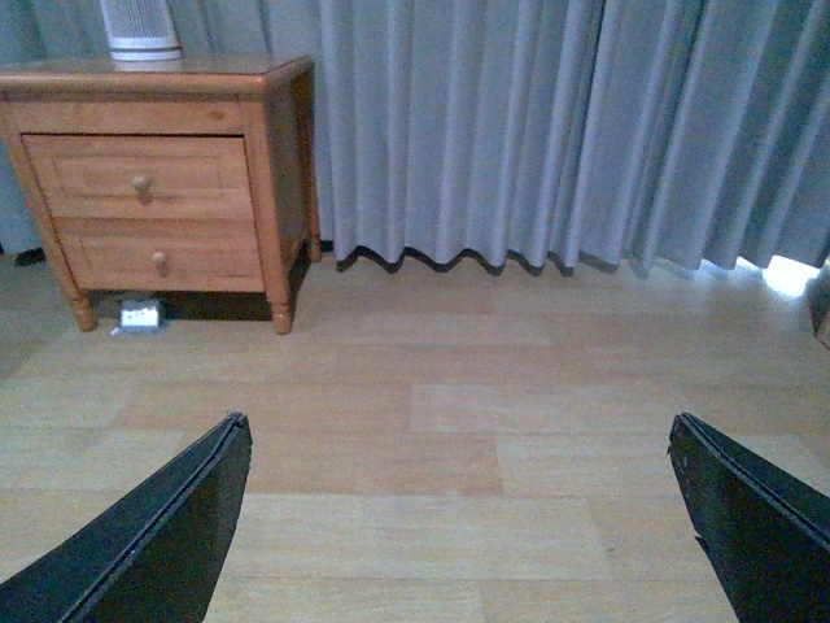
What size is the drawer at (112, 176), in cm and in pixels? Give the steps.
Actual size: about 36.8 cm
Opposite edges: (37, 175), (247, 179)
Size in pixels = sqrt((247 - 37)^2 + (179 - 175)^2) = 210 px
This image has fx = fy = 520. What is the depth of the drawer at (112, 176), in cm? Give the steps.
Distance = focal length * actual size / size in pixels = 520 * 36.8 / 210 = 91.1 cm
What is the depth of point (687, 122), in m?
1.128
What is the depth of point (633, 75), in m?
1.095
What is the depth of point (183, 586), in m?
0.078
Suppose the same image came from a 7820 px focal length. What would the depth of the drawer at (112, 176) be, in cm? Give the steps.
Distance = focal length * actual size / size in pixels = 7820 * 36.8 / 210 = 1370.4 cm
